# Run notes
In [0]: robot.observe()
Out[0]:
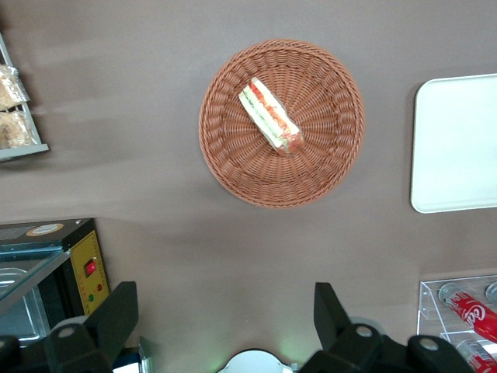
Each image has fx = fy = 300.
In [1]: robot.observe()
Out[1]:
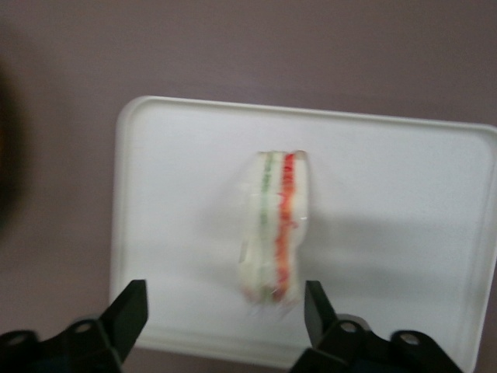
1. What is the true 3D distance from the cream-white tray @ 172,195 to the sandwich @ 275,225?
Approx. 4.8 inches.
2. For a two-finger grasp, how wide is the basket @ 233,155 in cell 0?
Approx. 11.5 inches.
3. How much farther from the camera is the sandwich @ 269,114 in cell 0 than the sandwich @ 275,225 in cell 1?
9.0 inches.
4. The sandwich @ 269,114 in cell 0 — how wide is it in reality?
Approx. 1.9 inches.
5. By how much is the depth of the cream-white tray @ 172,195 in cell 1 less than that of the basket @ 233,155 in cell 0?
10.7 inches.
